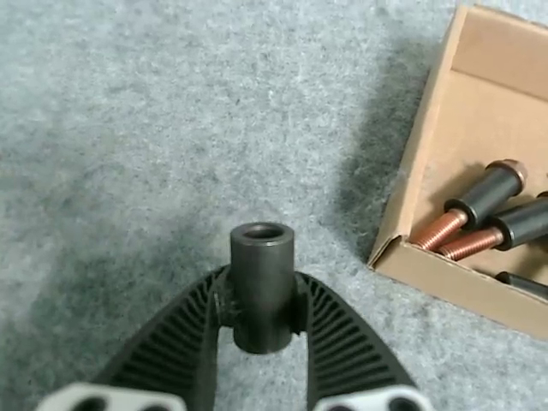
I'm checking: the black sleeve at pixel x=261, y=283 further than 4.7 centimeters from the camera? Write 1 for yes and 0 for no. 1
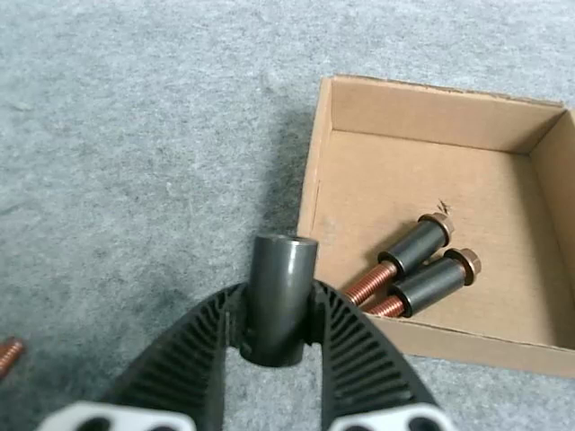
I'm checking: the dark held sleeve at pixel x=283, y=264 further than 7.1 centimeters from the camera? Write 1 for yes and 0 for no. 1
